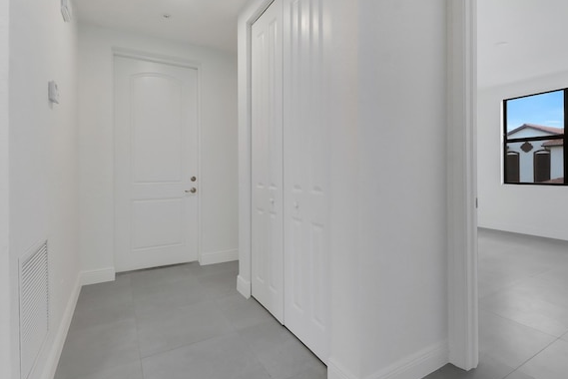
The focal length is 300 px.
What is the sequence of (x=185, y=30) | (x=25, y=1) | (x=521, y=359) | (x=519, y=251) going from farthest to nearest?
1. (x=519, y=251)
2. (x=185, y=30)
3. (x=521, y=359)
4. (x=25, y=1)

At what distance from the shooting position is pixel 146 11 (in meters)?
2.85

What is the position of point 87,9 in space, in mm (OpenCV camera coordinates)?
(-1801, -1656, 2816)

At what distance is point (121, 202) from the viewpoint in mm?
3386

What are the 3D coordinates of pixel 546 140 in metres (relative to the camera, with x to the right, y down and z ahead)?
(4.52, -0.85, 5.02)

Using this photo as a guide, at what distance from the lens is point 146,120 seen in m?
3.49

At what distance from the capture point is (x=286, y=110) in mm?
2072

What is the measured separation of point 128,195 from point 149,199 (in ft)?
0.71

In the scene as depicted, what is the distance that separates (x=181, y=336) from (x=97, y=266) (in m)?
1.66

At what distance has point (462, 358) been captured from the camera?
163 centimetres

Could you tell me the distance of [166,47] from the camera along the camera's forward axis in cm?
345

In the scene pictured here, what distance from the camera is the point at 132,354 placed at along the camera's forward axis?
1867mm

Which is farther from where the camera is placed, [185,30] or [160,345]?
[185,30]

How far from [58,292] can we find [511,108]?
277 inches

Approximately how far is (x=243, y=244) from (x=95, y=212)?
163 cm

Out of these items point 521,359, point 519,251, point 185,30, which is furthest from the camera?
point 519,251

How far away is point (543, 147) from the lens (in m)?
5.06

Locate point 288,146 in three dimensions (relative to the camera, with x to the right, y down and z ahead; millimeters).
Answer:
(37, -299, 2069)

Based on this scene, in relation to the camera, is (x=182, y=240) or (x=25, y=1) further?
(x=182, y=240)

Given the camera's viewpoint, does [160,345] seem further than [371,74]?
Yes

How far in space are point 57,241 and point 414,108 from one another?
91.9 inches

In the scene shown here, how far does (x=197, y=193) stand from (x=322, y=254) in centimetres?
245

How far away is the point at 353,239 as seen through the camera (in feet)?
4.55
